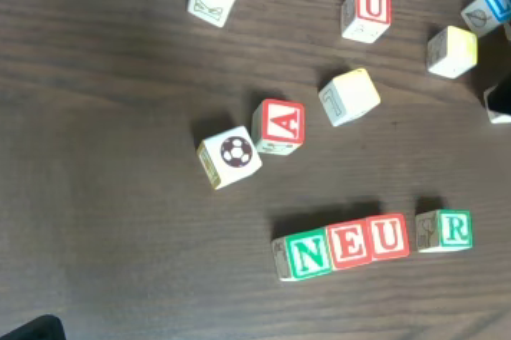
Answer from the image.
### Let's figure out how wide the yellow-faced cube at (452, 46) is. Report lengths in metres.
I'd estimate 0.04 meters.

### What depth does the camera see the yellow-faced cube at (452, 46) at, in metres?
It's roughly 0.38 meters from the lens.

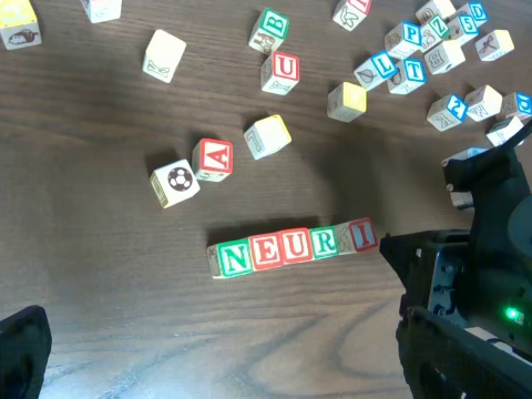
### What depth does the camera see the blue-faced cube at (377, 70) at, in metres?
It's roughly 0.41 meters from the lens.

